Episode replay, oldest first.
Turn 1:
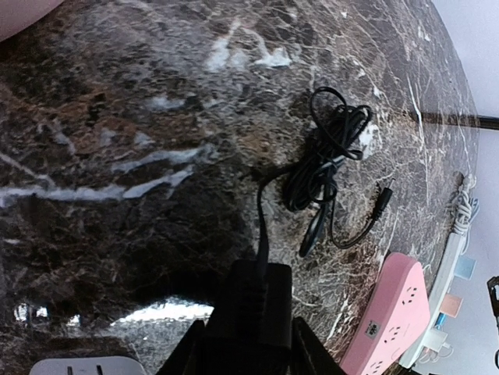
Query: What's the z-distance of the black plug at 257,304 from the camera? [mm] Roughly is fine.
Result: ~81 mm.
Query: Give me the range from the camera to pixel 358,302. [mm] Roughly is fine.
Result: ~205 mm.
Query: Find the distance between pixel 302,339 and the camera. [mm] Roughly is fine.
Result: ~74 mm.
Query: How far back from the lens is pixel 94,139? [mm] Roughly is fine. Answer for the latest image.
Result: ~78 mm.
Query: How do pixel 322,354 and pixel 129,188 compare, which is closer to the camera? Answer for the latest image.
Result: Pixel 322,354.
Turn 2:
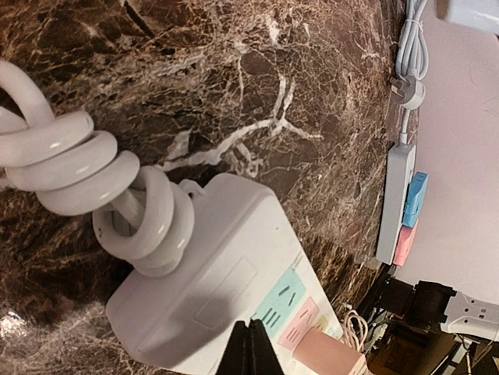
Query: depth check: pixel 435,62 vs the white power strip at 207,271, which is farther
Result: Pixel 435,62.
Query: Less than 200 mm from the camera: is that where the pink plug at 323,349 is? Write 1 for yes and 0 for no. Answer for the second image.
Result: 1
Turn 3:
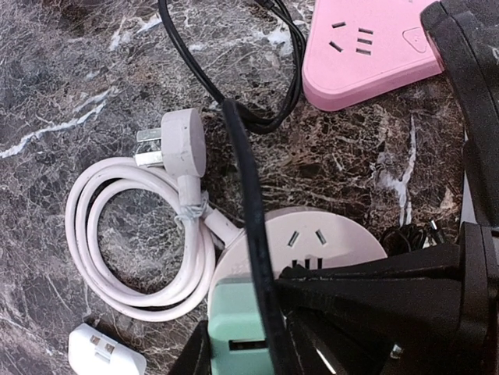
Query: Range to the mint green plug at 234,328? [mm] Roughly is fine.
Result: ~76 mm.
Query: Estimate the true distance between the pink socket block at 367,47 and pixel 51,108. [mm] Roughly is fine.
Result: ~215 mm.
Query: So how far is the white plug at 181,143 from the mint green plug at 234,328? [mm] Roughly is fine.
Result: ~81 mm.
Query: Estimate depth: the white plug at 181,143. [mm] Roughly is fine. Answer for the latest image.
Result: ~119 mm.
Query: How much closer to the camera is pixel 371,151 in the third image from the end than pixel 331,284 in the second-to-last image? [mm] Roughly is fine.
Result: 80 mm.
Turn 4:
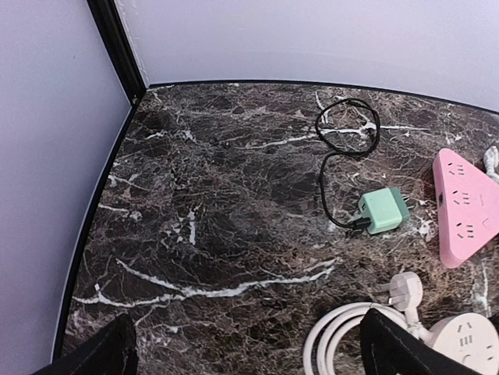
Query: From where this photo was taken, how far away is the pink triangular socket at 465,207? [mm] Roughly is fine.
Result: ~228 mm.
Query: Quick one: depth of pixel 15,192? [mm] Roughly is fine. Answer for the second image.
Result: ~60 mm.
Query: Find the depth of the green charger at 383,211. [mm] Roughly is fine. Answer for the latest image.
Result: ~245 mm.
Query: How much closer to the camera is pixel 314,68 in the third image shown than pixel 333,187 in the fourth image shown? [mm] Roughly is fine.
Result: 177 mm.
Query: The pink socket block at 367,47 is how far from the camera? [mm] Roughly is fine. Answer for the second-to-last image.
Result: ~110 mm.
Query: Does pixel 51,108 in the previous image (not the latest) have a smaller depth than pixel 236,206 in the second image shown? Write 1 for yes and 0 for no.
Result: 0
